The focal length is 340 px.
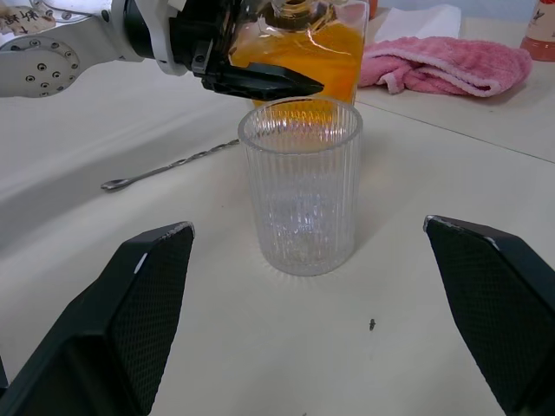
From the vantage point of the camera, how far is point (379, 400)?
16.1cm

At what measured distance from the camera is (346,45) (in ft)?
0.756

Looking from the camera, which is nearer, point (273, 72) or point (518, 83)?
point (273, 72)

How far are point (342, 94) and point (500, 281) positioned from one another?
0.199 meters

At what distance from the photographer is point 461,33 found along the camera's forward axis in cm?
54.8

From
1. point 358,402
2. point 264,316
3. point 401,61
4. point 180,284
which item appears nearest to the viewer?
point 180,284

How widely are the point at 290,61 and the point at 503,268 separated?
20.1 cm

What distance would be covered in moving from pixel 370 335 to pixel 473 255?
0.403 feet

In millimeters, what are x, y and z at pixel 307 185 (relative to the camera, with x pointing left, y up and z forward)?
(-14, 9, 170)

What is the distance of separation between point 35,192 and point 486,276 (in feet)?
1.198

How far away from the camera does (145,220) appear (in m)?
0.274

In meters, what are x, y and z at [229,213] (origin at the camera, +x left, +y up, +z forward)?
(0.039, -0.008, 0.272)

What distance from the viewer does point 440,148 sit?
12.44 inches

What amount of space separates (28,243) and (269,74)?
226mm

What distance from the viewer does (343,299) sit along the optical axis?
206mm

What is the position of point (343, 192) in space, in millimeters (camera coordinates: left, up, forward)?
(-35, 6, 184)

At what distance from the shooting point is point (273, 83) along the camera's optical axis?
22.8cm

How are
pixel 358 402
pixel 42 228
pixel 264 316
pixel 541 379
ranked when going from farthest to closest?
pixel 42 228 > pixel 264 316 > pixel 358 402 > pixel 541 379

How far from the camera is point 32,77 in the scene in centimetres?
25.8

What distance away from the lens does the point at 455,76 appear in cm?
38.0

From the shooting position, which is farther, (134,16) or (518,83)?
(518,83)

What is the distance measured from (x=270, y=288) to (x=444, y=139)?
0.231 m
